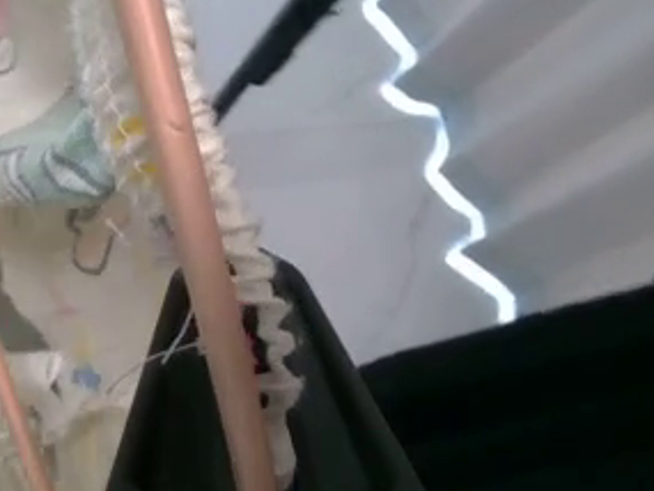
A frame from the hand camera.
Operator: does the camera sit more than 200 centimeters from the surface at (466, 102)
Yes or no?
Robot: no
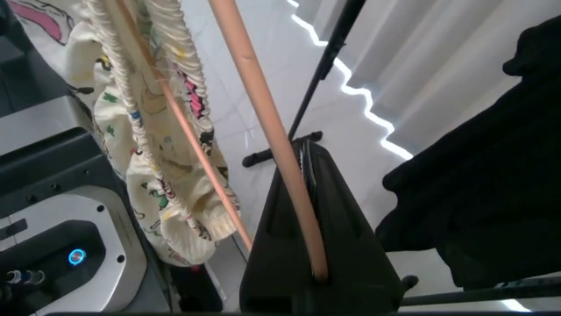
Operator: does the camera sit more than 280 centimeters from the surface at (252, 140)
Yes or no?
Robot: no
